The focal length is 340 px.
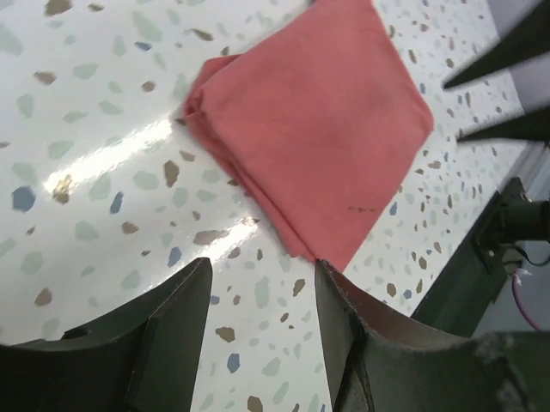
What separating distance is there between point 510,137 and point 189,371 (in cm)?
25.8

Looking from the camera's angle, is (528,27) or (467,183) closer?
(528,27)

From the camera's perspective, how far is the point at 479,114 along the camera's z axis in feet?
1.814

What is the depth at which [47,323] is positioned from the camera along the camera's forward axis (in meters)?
0.211

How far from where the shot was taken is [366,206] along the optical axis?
34.9 centimetres

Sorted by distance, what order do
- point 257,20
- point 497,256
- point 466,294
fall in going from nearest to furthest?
1. point 257,20
2. point 466,294
3. point 497,256

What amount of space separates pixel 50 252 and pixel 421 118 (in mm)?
412

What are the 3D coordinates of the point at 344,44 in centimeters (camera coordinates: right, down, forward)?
(6.7, -17.4, 35.1)

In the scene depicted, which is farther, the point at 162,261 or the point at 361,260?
the point at 361,260

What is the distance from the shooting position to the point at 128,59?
24.9 cm

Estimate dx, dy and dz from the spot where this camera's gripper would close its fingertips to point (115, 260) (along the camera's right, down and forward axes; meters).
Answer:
(-0.109, 0.012, 0.087)

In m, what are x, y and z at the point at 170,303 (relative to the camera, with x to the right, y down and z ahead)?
(-0.030, 0.026, 0.092)

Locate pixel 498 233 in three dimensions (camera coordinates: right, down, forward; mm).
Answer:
(348, 39, 531)

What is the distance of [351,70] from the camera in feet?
1.161

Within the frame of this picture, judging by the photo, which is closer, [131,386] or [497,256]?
[131,386]

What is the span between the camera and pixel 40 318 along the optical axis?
209 millimetres

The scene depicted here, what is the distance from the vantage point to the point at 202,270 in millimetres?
127

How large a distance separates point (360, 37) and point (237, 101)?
0.624 feet

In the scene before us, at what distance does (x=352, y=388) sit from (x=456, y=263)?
0.468m

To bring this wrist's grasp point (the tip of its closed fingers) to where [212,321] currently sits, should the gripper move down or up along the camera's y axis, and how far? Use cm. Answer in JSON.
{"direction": "down", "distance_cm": 6.8}

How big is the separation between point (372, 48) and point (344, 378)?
0.381 meters

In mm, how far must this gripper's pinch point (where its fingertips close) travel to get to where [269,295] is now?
165

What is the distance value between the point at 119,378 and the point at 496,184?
2.131 ft

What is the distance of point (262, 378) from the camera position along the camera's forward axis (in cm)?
29.4

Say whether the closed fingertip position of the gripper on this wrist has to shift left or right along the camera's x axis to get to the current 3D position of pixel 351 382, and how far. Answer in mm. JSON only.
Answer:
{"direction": "right", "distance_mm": 25}

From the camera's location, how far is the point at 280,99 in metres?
0.295

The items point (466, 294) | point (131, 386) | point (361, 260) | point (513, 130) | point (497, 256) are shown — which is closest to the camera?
point (131, 386)
